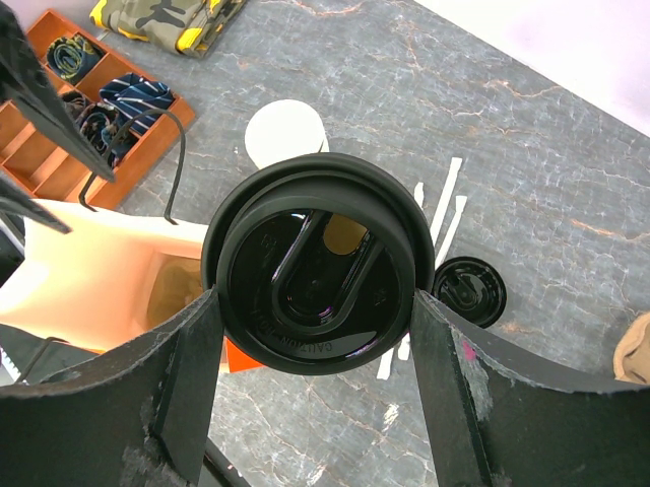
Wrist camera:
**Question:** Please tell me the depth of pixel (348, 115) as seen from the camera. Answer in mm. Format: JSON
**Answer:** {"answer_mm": 615}

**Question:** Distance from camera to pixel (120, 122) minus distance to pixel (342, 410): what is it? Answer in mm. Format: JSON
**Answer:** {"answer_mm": 79}

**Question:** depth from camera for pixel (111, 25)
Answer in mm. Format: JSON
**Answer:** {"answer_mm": 704}

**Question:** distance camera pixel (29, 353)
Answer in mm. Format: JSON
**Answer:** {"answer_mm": 582}

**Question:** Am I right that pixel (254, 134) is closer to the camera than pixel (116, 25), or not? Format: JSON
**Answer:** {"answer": true}

